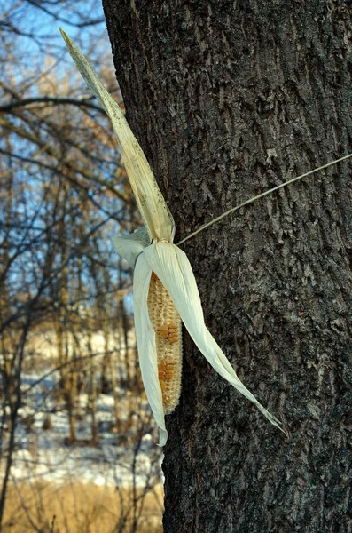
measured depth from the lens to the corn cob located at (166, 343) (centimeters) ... 100.9
